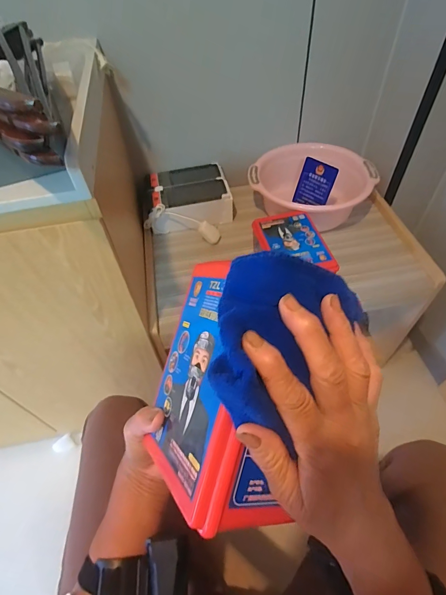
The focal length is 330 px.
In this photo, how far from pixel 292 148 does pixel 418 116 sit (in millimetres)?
297

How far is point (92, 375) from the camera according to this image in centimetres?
75.5

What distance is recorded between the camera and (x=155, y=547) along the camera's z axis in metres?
0.316

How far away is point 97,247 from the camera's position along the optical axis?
49.6 centimetres

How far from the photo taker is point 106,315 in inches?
23.99

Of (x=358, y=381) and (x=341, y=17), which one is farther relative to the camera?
(x=341, y=17)

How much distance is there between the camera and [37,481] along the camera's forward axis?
0.970 metres

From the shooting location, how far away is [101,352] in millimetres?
689

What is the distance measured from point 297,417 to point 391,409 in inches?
47.74

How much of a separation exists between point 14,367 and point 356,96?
1085 millimetres

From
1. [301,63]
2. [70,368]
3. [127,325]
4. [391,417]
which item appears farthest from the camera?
[391,417]

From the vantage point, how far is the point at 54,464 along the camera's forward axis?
0.987m

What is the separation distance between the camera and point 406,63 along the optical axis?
2.762 feet

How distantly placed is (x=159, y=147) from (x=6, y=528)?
3.766 ft

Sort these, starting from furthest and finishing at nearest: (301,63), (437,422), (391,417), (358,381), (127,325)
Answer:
(391,417) → (437,422) → (301,63) → (127,325) → (358,381)

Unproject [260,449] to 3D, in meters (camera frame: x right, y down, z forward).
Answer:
(0.023, 0.095, 0.206)

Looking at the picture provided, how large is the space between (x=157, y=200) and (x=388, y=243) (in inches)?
24.30

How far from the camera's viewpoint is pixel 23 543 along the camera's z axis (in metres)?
0.910

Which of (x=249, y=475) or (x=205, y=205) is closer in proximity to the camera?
(x=249, y=475)

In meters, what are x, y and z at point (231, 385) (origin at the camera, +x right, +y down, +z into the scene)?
(0.005, 0.055, 0.206)

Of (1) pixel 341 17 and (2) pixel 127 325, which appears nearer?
(2) pixel 127 325

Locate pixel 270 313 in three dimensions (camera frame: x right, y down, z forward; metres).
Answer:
(0.031, 0.011, 0.216)

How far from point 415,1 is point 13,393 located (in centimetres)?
130.9
